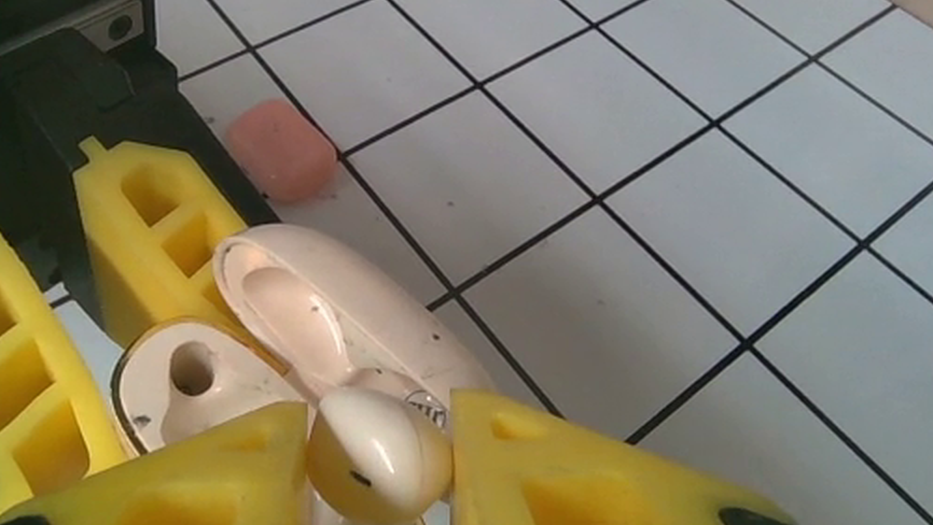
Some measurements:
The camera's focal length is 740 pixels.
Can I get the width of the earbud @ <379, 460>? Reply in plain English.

I'd estimate 1.6 centimeters.

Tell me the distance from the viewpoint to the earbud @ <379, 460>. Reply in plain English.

Roughly 8.3 centimeters from the viewpoint.

